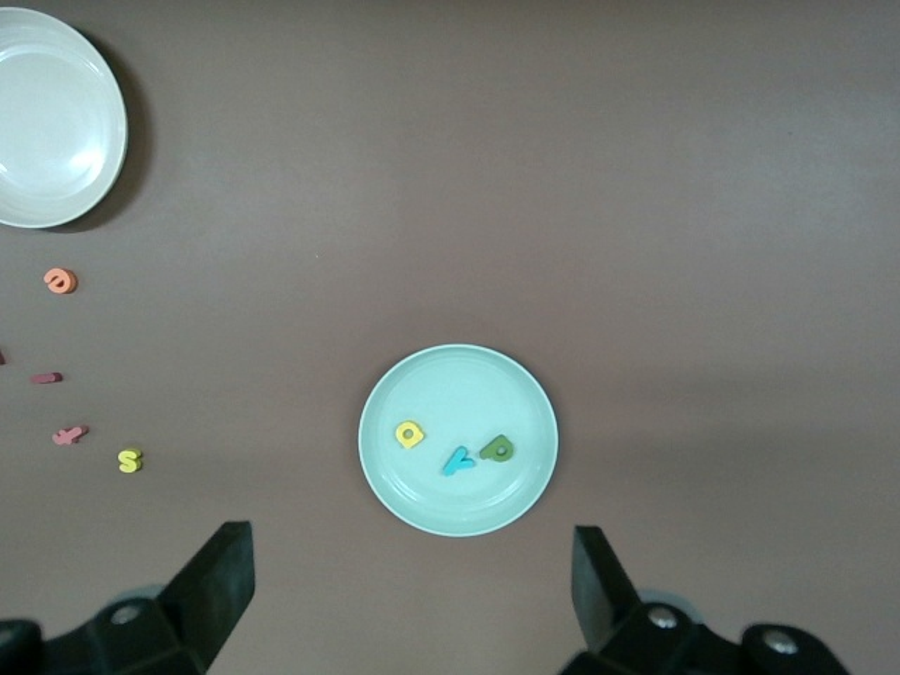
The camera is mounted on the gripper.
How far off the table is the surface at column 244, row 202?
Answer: It's 0.0 cm up.
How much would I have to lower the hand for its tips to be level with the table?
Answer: The drop is 39.0 cm.
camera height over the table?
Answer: It's 54.4 cm up.
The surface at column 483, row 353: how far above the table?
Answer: It's 1.7 cm up.
